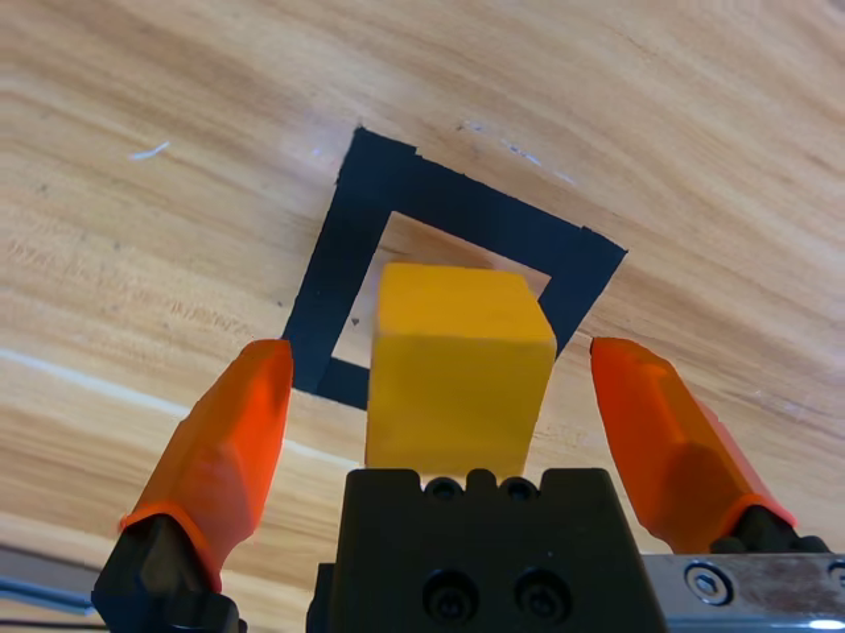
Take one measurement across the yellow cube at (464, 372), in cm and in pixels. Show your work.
Actual span ≈ 4.0 cm
Endpoints: (371, 363), (547, 380)
Span in the image = sqrt((547 - 371)^2 + (380 - 363)^2) = 177 px
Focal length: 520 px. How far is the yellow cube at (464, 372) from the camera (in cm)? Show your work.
Distance = focal length * actual span / span in the image = 520 * 4.0 / 177 = 11.8 cm
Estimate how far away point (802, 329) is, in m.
0.200
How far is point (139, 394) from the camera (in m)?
0.208
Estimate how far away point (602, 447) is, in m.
0.226
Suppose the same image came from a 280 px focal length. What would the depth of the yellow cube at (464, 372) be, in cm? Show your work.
Distance = focal length * actual span / span in the image = 280 * 4.0 / 177 = 6.3 cm
